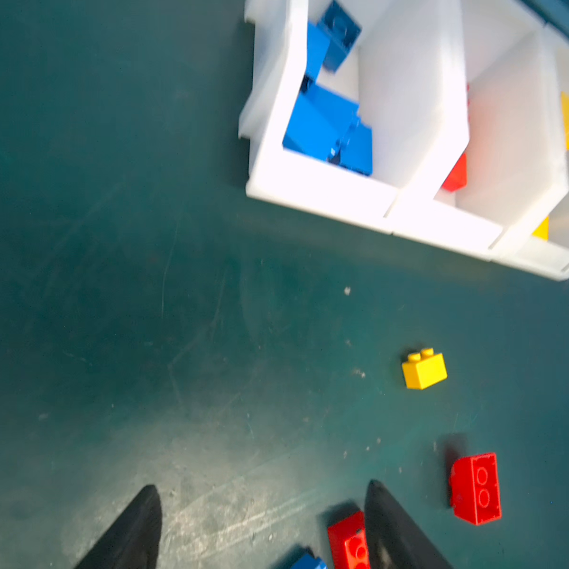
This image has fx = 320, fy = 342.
The fingertips would draw level with the yellow lego located at (424,366) after a forward move of 14.2 centimeters.
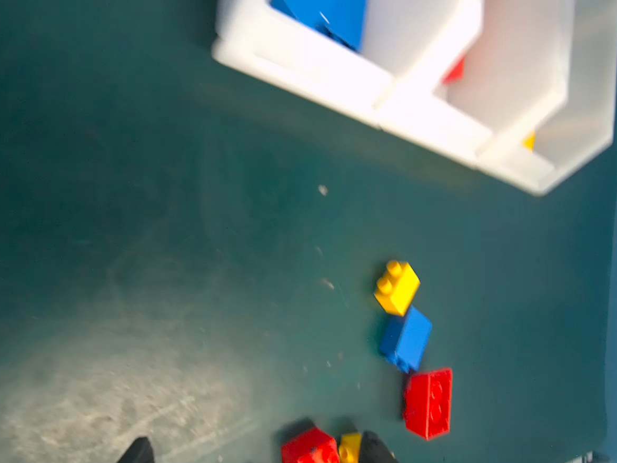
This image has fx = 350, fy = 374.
The fingertips would draw level with the yellow lego located at (400,283) after a forward move of 15.7 centimeters.
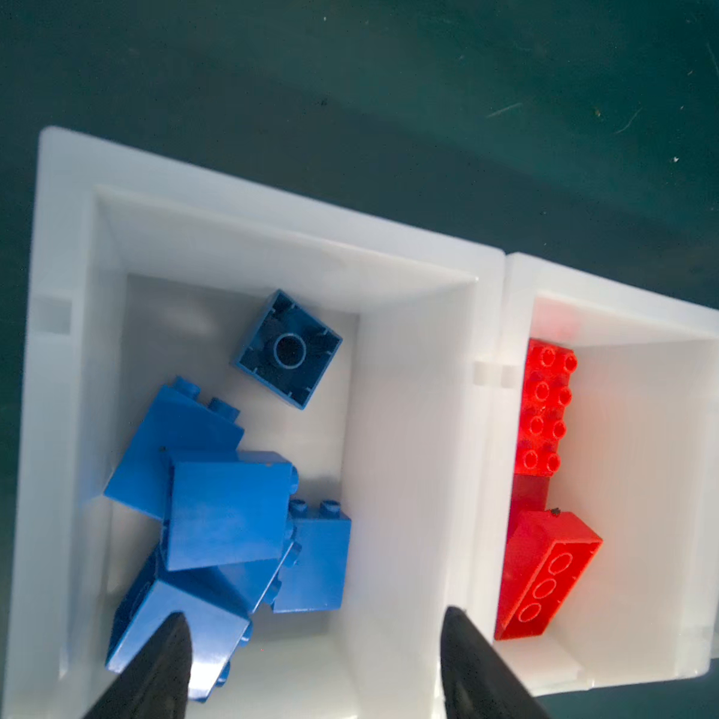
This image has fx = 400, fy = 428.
The fingertips would draw level with the blue brick located at (231,492) after a forward move of 4.1 centimeters.
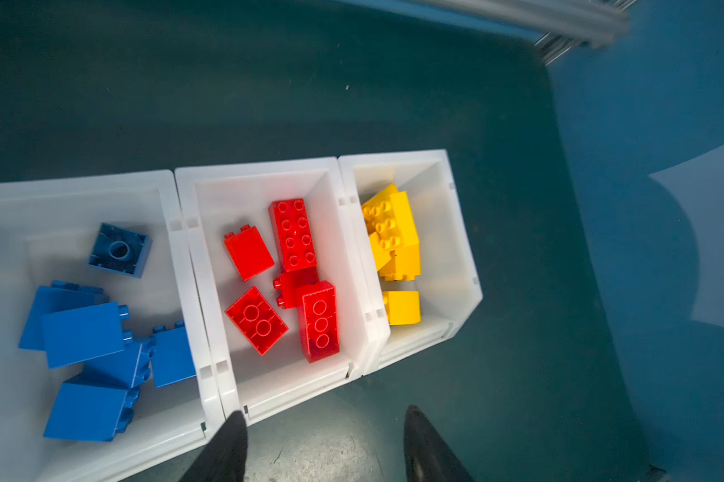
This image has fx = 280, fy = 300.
The fingertips would draw level with the blue brick located at (91,412) after a forward move of 6.2 centimeters.
